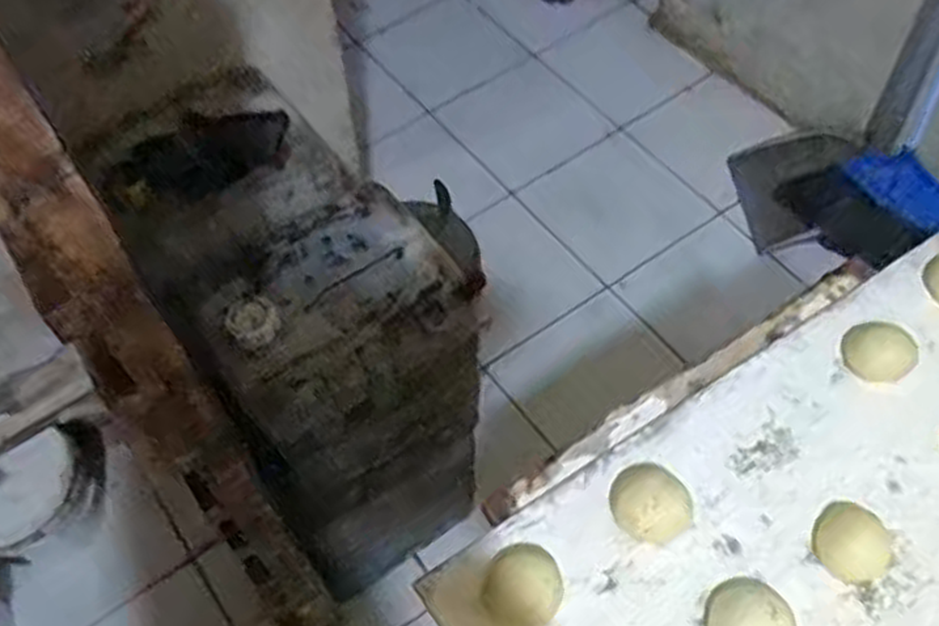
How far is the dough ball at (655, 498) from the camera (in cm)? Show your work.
Endpoints: (609, 503), (692, 503)
Physical span ≈ 5.8 cm
Span in the image = 692 − 609 = 83 px
Focal length ≈ 880 px
Depth = focal length × physical span ÷ span in the image = 880 × 5.8 ÷ 83 = 61.5 cm
